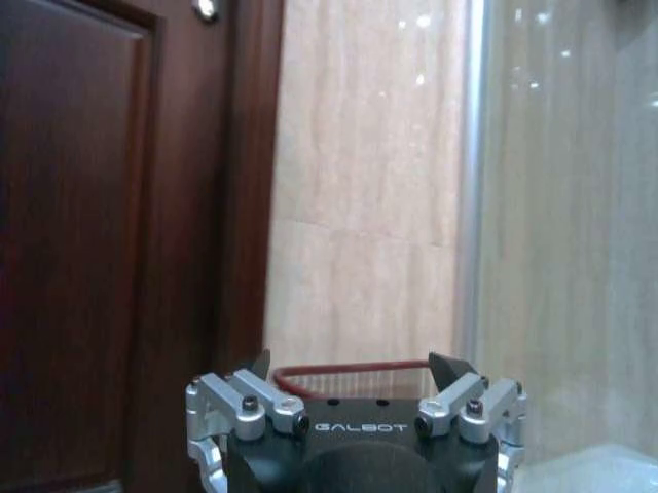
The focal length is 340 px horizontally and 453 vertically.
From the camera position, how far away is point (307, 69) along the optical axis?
2.186ft

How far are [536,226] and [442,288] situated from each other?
0.447 m

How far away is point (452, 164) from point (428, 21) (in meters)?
0.276

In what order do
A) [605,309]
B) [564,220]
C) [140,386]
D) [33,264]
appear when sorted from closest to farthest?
[33,264] < [140,386] < [564,220] < [605,309]

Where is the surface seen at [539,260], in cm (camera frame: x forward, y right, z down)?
(105.8, 64.4, 2.4)

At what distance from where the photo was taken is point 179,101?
0.641 metres

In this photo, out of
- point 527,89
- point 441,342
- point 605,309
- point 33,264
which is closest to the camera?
point 33,264

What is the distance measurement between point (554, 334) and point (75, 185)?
4.279 ft

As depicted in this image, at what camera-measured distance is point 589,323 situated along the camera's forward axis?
120.7 centimetres

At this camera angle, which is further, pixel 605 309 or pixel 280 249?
pixel 605 309

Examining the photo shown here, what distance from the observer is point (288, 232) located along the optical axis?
2.087 feet

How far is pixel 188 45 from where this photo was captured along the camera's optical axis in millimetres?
651

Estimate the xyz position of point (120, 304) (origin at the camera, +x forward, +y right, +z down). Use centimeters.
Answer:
(59.1, -38.3, 7.3)

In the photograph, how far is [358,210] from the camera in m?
0.714

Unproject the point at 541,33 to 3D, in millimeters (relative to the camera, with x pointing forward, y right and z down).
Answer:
(1087, 668, -530)

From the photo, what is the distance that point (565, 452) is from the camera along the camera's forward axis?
1.086 meters

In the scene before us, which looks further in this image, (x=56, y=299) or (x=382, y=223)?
(x=382, y=223)

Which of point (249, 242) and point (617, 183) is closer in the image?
point (249, 242)

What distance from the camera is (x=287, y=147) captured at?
2.101 ft

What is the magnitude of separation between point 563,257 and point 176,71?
48.08 inches

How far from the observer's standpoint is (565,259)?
3.747ft

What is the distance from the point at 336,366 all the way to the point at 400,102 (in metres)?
0.474

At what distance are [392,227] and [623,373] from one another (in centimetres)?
111.2
